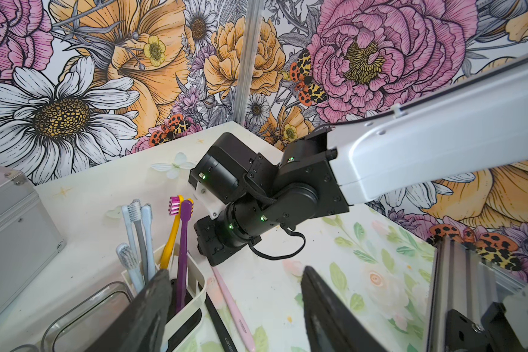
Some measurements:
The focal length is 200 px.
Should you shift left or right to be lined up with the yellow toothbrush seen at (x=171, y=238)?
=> Left.
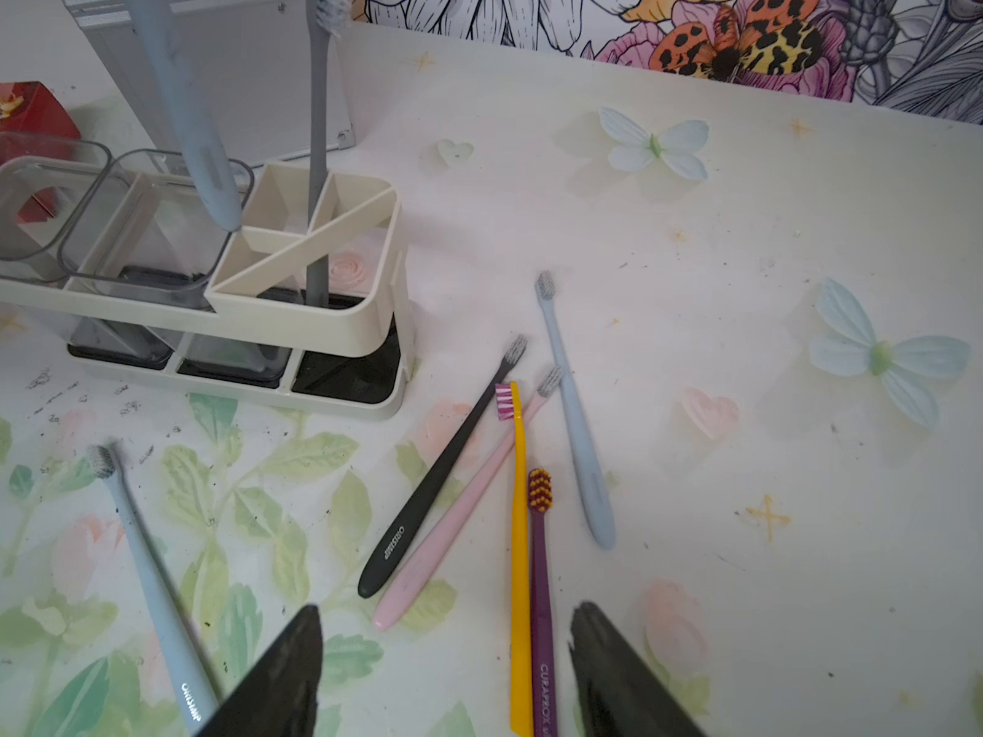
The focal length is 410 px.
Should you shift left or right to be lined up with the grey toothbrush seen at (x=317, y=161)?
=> Left.
